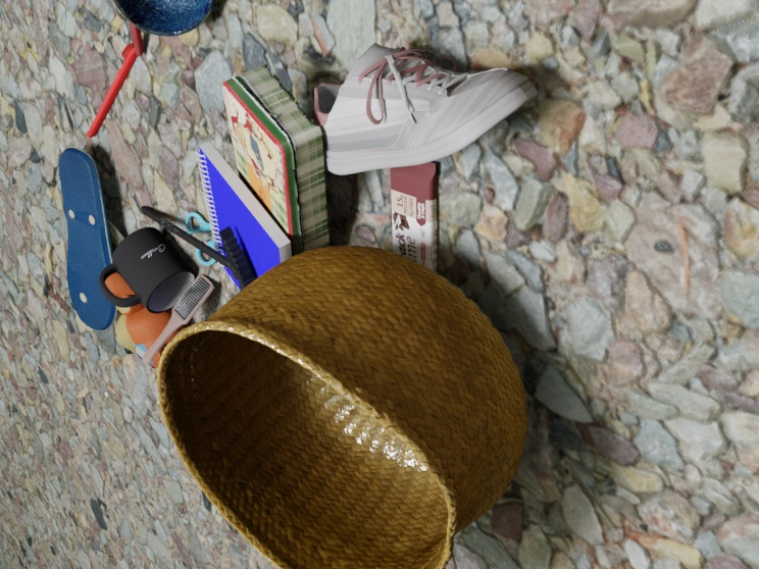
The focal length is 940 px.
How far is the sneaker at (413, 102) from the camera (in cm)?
77.0
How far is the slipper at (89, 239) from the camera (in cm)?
137.4
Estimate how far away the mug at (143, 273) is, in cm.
123.0
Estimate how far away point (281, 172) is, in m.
0.891
